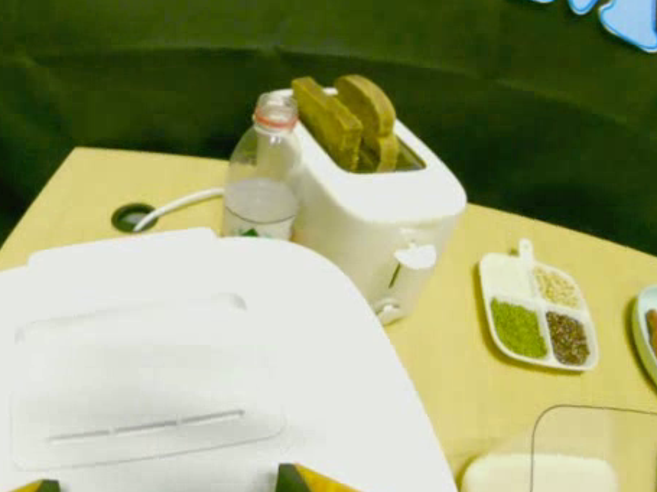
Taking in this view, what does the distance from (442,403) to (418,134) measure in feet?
0.996

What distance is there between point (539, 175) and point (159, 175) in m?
0.477

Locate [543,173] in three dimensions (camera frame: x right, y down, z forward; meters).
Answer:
(0.296, -0.110, 0.565)

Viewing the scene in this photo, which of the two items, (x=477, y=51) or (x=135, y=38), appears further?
(x=477, y=51)

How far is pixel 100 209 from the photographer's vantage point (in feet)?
1.398

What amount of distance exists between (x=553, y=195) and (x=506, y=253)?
0.146 meters

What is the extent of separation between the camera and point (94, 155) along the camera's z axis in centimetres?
47.3

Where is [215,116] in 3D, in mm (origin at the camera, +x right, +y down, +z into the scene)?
(-105, -149, 438)

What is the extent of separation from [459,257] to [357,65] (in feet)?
0.846

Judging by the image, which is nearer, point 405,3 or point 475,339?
point 405,3

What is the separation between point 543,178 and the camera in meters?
0.572

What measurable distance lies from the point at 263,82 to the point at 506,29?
0.263 metres

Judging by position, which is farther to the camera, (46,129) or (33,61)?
(46,129)

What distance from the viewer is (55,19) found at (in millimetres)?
323

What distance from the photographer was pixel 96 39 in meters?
0.350

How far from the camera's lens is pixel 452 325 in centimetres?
44.8

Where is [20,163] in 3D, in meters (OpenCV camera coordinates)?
(-0.335, -0.116, 0.427)

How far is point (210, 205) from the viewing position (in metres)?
0.474

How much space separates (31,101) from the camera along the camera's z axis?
1.231 feet

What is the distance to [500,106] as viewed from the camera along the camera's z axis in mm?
471

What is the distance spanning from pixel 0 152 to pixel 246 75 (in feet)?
0.949
